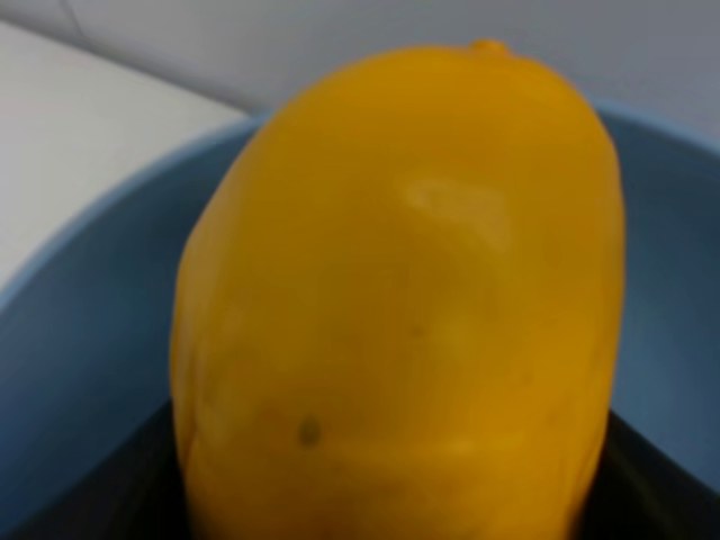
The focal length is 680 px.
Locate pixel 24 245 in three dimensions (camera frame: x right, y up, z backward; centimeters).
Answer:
(-12.1, 1.0, -24.8)

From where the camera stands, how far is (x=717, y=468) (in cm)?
18.4

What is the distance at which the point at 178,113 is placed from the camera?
273 millimetres

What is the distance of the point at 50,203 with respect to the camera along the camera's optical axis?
0.834ft

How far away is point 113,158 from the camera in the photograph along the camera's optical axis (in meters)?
0.262

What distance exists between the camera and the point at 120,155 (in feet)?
0.860

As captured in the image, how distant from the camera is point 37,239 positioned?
0.248m

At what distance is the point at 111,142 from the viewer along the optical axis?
0.266 metres

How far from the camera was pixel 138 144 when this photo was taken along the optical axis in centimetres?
26.5

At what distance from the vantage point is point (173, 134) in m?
0.268
